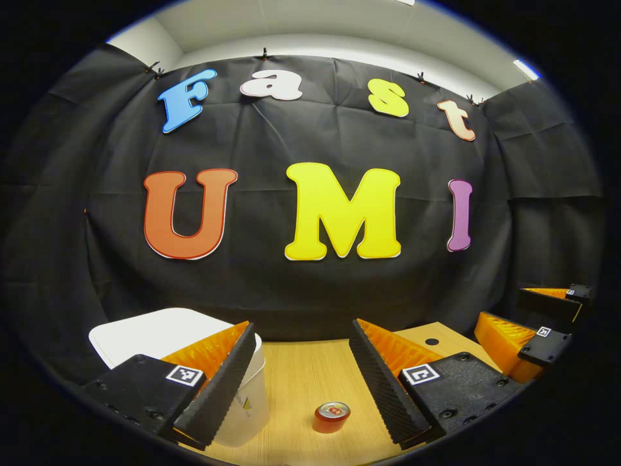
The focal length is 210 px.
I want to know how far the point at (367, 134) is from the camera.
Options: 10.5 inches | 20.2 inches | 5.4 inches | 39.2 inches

20.2 inches

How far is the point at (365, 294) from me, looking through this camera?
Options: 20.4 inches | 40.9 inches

20.4 inches

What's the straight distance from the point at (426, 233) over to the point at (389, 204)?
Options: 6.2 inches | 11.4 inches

6.2 inches

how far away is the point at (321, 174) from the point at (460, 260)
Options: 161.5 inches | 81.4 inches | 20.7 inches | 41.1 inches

20.7 inches

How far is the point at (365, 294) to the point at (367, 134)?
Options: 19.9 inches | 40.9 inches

19.9 inches

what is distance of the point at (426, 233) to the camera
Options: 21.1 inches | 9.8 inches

21.1 inches

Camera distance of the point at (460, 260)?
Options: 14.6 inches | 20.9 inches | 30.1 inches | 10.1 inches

20.9 inches

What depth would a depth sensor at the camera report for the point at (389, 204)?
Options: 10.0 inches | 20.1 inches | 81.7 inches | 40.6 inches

20.1 inches

